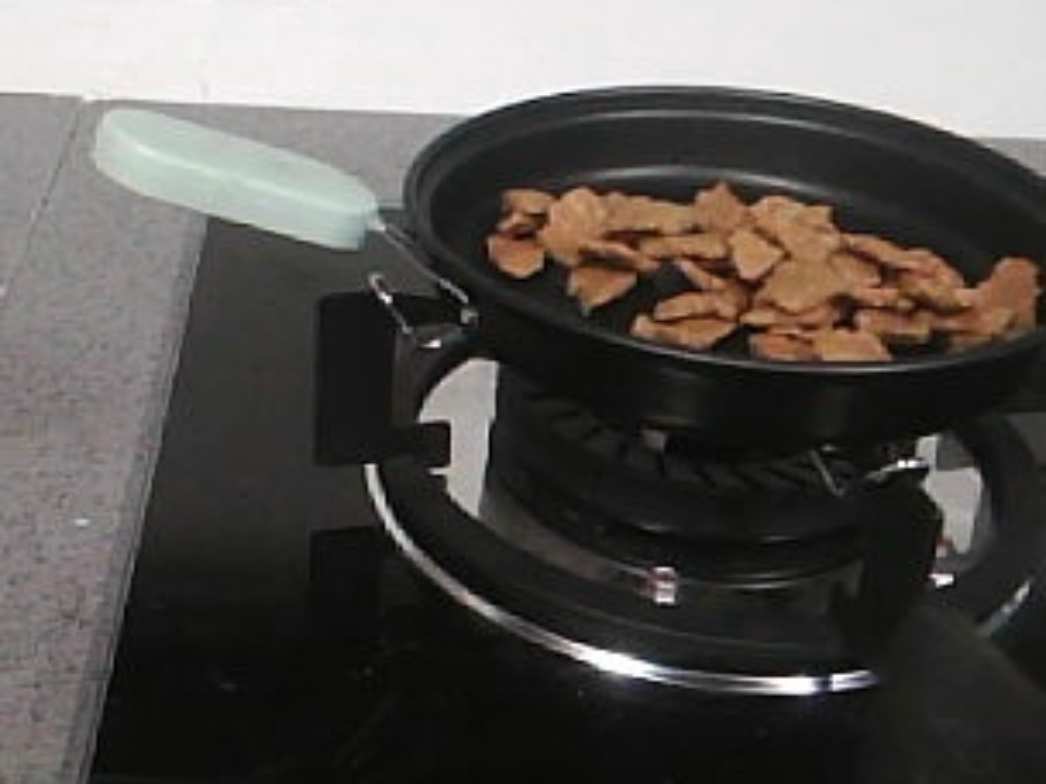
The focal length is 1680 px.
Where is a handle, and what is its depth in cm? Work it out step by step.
Location: (228, 177)
Opposite edges: (94, 137), (385, 222)
Apparent size = sqrt((385 - 94)^2 + (222 - 137)^2) = 303 px
Actual size ≈ 6.7 cm
Distance from the camera = focal length * actual size / apparent size = 1680 * 6.7 / 303 = 37.1 cm
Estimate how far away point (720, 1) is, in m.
0.669
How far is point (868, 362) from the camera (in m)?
0.348
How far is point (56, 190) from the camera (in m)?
0.619
